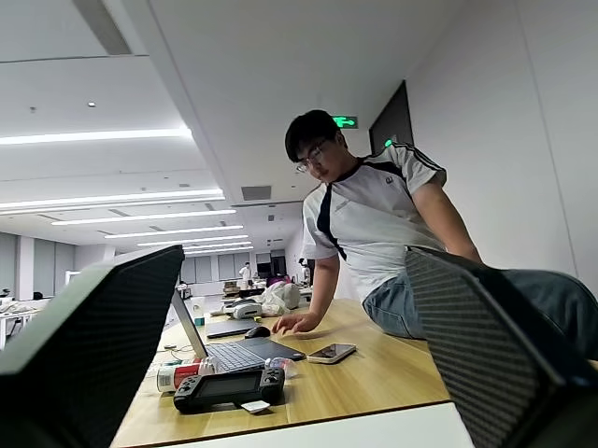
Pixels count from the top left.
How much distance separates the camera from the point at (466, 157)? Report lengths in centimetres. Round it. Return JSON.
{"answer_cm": 178}
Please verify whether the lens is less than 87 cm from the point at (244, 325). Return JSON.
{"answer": false}
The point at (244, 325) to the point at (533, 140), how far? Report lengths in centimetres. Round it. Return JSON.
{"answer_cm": 164}
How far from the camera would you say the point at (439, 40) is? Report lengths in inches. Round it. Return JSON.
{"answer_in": 77}
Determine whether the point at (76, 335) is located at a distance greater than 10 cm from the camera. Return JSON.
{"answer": false}
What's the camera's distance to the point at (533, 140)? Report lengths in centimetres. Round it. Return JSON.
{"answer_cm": 135}
